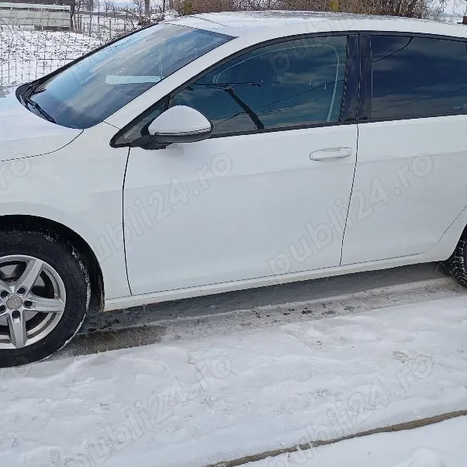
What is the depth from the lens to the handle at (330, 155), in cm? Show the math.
Edges: (309, 156), (352, 152)
Real size parallel to the image plane ≈ 19.6 cm
Apparent size = sqrt((352 - 309)^2 + (156 - 152)^2) = 43 px
Focal length ≈ 630 px
Distance from the camera = focal length * real size / apparent size = 630 * 19.6 / 43 = 287.2 cm
